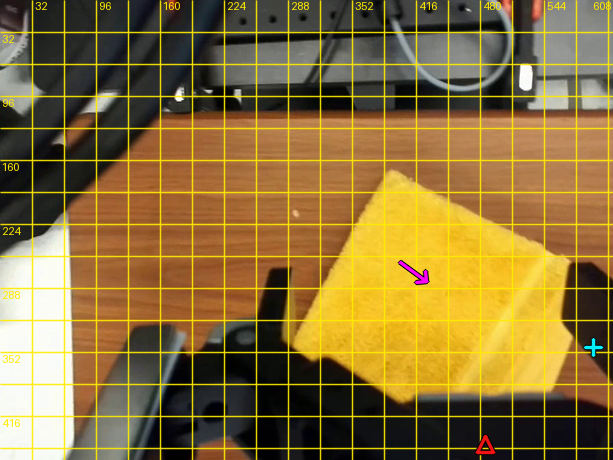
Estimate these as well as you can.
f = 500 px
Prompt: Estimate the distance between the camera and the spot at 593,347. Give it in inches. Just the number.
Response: 5

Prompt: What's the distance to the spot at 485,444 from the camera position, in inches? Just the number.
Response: 3

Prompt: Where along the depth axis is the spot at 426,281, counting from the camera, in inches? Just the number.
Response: 14

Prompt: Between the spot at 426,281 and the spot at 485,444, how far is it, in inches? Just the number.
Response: 11

